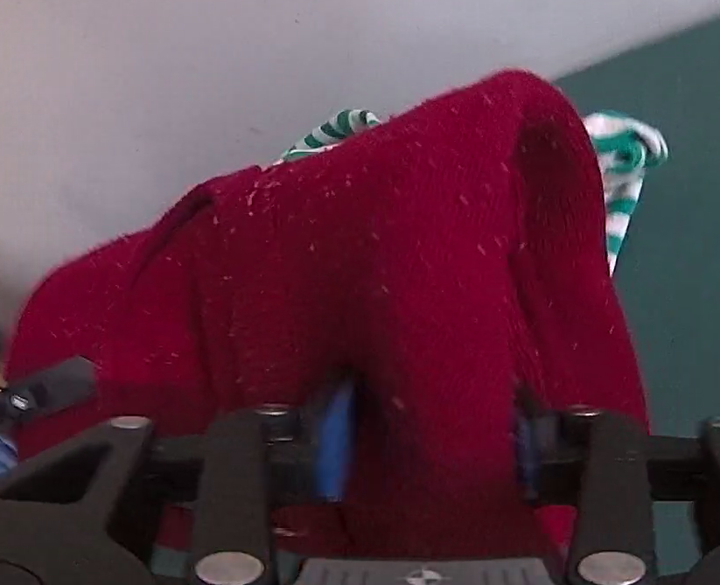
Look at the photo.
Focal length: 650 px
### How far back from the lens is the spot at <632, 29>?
33.5 centimeters

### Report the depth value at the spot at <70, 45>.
53.8 centimeters

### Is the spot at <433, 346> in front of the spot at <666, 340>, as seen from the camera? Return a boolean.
True

